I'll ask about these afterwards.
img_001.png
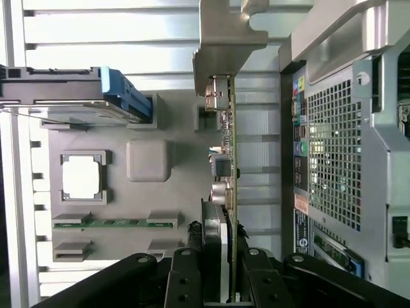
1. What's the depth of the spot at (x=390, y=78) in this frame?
Approximately 16.1 centimeters.
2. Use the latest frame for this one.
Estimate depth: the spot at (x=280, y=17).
Approximately 30.8 centimeters.
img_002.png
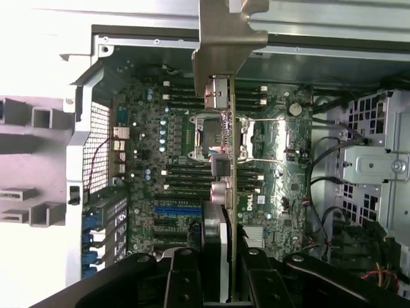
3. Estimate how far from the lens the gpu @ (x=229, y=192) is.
Approximately 13.0 centimeters.
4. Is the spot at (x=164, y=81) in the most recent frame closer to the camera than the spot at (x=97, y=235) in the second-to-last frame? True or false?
False.
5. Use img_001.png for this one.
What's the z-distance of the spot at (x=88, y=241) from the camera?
Approximately 31.0 centimeters.
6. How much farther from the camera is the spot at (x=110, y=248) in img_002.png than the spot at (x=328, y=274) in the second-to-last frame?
23.7 centimeters.
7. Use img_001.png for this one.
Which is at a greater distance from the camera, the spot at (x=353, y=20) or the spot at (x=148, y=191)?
The spot at (x=148, y=191).
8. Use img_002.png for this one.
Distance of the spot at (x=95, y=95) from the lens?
Approximately 27.7 centimeters.
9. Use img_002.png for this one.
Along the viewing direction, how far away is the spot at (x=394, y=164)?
Approximately 32.3 centimeters.
